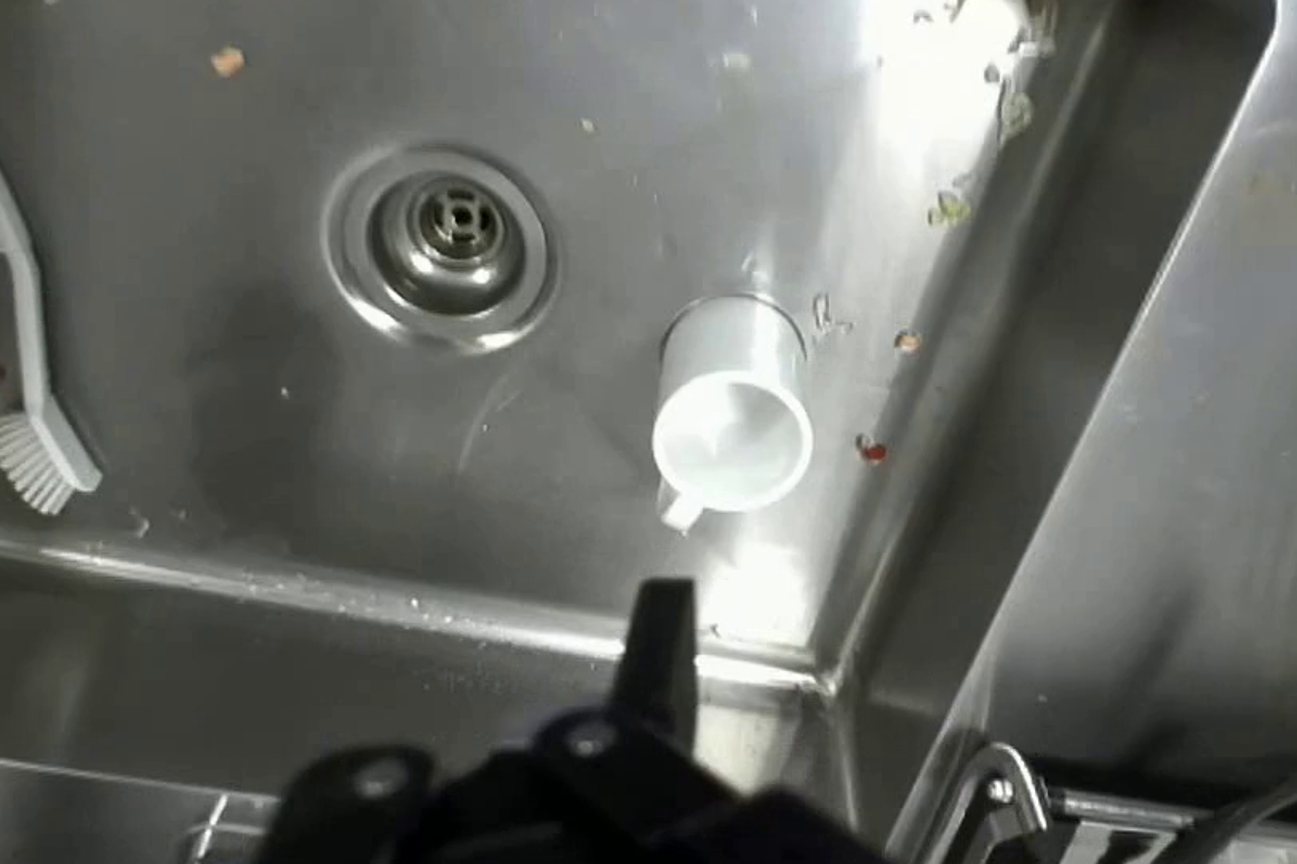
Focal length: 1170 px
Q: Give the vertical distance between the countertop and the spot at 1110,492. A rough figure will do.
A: 0.00 m
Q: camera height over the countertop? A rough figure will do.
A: 0.46 m
